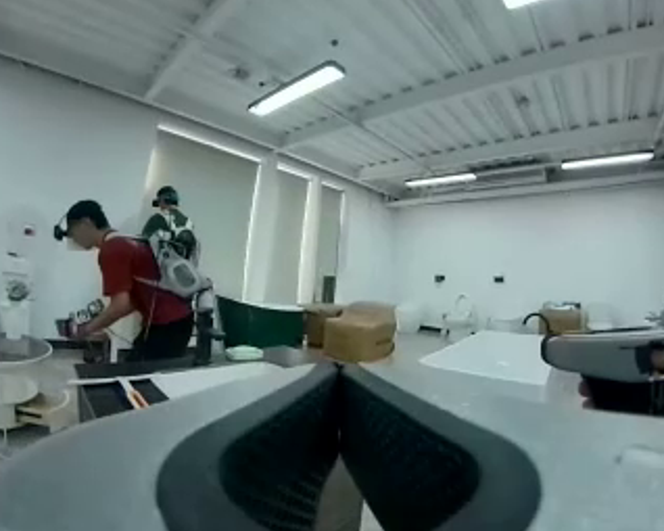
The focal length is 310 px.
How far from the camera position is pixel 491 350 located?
2230 mm

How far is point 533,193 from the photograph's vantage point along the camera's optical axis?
459.1 cm

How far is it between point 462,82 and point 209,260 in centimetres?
347.1

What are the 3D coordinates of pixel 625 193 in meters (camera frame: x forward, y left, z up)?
(3.627, -4.428, 0.898)

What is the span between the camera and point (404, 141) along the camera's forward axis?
394.7 centimetres

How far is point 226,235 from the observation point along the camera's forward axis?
403.1cm

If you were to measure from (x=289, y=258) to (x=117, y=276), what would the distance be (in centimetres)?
352.3

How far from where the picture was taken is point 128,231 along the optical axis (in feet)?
9.857

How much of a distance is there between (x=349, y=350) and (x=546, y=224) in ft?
12.165

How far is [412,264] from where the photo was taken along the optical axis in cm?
616.6

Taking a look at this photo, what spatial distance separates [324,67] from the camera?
2026mm

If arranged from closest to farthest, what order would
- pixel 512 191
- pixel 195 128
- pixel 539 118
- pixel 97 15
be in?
1. pixel 97 15
2. pixel 539 118
3. pixel 195 128
4. pixel 512 191

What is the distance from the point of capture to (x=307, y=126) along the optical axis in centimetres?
373.8

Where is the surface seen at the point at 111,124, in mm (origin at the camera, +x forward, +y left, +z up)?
(2722, 2359, 1406)

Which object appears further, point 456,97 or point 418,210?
point 418,210

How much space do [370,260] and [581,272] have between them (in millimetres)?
3664

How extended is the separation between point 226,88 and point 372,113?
1603 mm

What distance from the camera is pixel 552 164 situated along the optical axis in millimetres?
3903

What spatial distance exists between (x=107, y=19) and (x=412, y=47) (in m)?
2.540

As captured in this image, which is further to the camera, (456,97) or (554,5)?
(456,97)

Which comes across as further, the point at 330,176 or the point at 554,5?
the point at 330,176

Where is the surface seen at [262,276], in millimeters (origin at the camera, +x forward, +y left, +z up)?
(4383, 974, -172)

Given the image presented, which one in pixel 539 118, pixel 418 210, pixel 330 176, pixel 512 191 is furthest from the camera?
pixel 418 210
